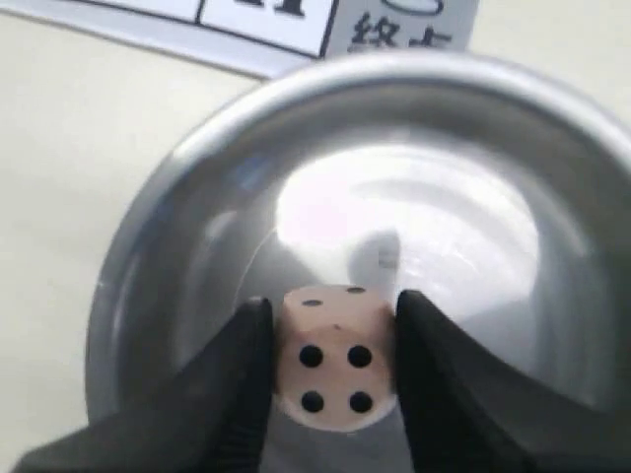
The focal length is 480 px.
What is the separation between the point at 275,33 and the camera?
0.18 m

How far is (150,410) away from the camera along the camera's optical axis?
0.226 ft

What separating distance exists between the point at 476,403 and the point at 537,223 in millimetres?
121

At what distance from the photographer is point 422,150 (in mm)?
173

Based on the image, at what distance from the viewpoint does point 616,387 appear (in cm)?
16.8

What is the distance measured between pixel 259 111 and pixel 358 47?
0.06 meters

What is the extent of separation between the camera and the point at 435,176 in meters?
0.17

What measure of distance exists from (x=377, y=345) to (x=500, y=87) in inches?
3.09

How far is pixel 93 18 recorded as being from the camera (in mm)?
183

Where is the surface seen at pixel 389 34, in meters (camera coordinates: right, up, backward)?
(0.027, 0.065, -0.175)

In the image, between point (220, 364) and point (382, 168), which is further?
point (382, 168)

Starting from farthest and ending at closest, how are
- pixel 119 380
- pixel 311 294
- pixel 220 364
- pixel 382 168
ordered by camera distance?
pixel 382 168, pixel 119 380, pixel 311 294, pixel 220 364

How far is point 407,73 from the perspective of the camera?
138 millimetres

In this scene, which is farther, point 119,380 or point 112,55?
point 112,55

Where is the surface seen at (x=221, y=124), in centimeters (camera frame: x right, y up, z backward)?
(-2.7, 2.7, -14.1)

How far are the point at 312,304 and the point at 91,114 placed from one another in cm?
12.2

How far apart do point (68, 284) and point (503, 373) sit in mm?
165

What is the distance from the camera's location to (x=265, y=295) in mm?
181

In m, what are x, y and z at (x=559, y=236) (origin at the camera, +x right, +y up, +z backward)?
(0.085, -0.007, -0.171)

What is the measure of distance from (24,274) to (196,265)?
71 millimetres

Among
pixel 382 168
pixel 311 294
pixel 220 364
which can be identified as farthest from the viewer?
pixel 382 168

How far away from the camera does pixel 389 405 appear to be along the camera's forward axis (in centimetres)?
11.2
